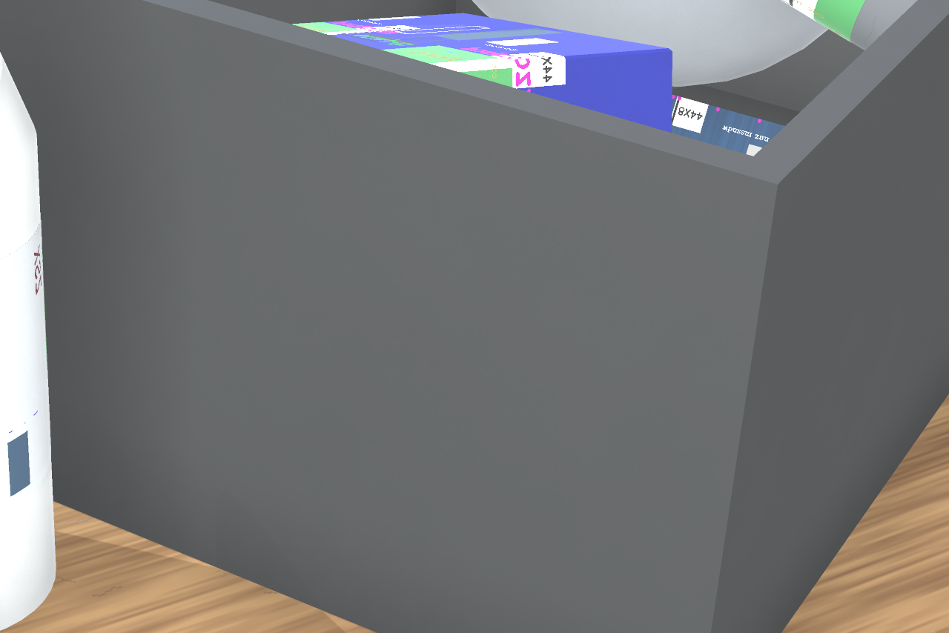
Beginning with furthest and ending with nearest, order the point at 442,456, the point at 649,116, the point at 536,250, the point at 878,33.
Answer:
the point at 878,33
the point at 649,116
the point at 442,456
the point at 536,250

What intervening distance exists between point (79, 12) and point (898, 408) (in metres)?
0.278

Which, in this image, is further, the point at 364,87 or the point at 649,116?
the point at 649,116

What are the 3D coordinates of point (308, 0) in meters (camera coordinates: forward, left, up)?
(0.861, 0.066, 0.125)

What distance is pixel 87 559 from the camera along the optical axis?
630mm

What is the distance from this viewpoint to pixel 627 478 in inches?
21.34

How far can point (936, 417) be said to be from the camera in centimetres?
72.4

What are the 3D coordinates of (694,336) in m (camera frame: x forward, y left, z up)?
(0.514, -0.052, -0.005)

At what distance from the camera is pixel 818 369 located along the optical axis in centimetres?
56.8

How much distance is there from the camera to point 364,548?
598mm

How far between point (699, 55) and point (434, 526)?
24.1 centimetres

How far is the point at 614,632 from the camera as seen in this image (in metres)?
0.566

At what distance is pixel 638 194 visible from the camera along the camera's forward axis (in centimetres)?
50.5

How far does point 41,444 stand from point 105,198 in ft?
0.225

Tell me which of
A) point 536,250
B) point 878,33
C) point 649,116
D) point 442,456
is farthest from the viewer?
point 878,33

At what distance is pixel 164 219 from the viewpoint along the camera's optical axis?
0.581 m

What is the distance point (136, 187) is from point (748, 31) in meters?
0.253

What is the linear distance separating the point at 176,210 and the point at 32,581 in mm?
113

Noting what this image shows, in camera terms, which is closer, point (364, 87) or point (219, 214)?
point (364, 87)

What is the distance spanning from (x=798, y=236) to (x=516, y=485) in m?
0.102

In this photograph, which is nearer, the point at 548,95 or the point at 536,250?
the point at 536,250

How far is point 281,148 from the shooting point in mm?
551

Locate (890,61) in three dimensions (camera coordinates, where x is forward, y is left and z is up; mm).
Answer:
(548, -105, 64)
